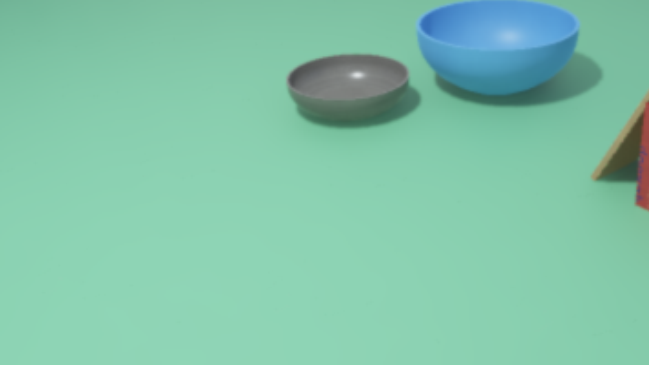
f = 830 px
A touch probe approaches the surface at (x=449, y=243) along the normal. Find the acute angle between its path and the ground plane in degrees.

90°.

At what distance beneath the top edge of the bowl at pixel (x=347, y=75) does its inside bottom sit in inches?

1.1in.

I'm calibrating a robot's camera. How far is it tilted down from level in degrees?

29°.

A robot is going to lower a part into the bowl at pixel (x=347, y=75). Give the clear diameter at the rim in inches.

4.4in.

